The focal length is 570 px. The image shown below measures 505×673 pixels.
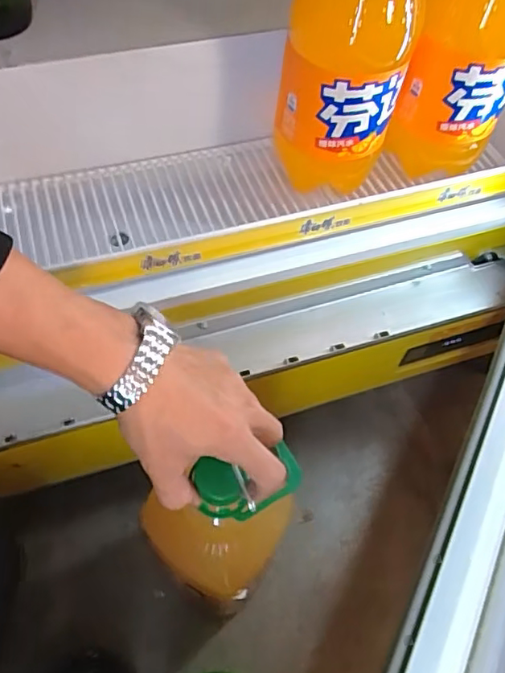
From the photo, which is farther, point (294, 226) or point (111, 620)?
point (111, 620)

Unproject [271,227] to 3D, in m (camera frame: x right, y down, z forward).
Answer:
(0.017, -0.101, 0.515)

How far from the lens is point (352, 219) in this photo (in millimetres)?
552

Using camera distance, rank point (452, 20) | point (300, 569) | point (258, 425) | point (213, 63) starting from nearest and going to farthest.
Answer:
point (258, 425) < point (452, 20) < point (213, 63) < point (300, 569)

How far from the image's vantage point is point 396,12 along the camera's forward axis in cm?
40.3

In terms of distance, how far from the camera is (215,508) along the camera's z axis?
44.0 centimetres

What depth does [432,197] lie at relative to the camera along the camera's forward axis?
564 mm

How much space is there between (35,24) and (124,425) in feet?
1.235

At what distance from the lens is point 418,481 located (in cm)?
73.2

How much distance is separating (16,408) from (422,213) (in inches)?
17.59

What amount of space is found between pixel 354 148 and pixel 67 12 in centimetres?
29.9

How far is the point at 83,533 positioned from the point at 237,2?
605mm

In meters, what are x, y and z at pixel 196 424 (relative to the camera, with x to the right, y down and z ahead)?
(-0.037, 0.057, 0.380)

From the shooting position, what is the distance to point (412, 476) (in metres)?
0.735

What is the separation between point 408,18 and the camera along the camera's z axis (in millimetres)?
411

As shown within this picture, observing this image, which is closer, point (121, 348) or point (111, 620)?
point (121, 348)

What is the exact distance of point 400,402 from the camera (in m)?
0.786

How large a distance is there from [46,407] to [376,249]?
1.168 ft

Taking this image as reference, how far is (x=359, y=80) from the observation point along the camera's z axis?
441 millimetres

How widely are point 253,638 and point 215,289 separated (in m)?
0.384

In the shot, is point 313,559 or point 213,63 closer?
point 213,63

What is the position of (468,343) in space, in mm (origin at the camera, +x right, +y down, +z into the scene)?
(255, 6, 688)

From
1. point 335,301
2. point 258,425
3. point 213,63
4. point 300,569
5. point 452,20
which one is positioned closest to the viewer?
point 258,425
